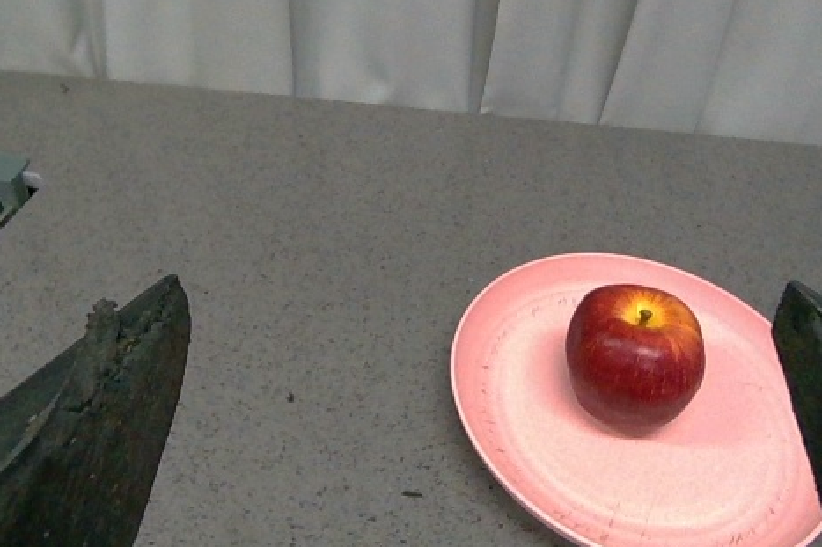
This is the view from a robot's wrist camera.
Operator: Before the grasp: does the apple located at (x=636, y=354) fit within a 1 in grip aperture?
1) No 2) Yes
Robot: 1
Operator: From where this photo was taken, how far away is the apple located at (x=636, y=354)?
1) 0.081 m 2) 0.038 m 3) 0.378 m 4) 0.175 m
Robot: 3
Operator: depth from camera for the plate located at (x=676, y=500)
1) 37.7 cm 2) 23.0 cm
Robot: 1
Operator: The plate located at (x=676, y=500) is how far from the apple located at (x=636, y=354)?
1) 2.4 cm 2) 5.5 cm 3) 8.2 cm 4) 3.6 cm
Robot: 3
